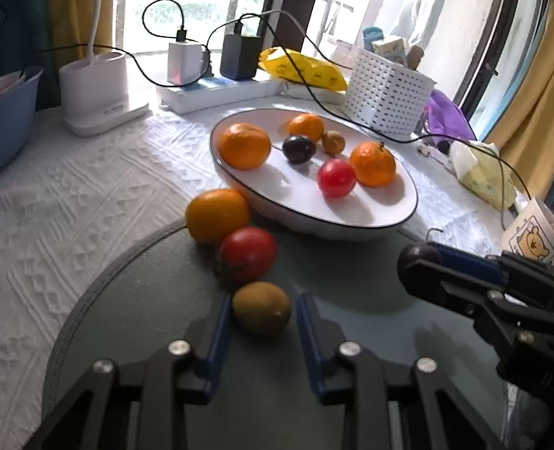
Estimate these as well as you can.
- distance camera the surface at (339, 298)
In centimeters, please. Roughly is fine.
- 15 centimeters
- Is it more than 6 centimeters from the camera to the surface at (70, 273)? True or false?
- true
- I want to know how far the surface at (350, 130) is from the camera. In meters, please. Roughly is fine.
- 0.26 meters
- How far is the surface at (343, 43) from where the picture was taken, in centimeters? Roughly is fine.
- 161 centimeters
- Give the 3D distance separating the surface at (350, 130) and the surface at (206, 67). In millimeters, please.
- 197 millimeters
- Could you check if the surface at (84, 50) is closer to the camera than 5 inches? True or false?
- false
